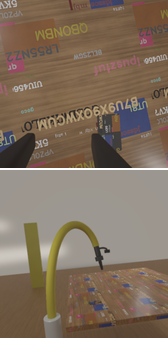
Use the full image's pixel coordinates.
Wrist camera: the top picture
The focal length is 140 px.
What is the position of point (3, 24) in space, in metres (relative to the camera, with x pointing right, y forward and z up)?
(-0.171, 0.289, 0.125)

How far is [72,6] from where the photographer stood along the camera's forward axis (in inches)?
12.44

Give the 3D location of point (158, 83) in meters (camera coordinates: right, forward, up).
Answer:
(0.182, 0.350, 0.001)

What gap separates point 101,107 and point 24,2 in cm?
28.8

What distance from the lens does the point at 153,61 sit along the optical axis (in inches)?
13.71

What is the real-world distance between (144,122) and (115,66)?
0.151 m

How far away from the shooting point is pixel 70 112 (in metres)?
0.310

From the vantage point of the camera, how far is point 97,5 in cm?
32.6

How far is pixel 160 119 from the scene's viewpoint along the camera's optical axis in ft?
1.143

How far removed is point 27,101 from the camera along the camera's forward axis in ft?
0.966

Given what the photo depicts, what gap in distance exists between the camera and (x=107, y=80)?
1.071 feet

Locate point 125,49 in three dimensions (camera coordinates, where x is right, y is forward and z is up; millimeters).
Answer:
(99, 336, 82)

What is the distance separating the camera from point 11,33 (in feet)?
0.956

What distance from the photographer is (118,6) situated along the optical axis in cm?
33.5

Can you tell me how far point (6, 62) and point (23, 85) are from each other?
62mm
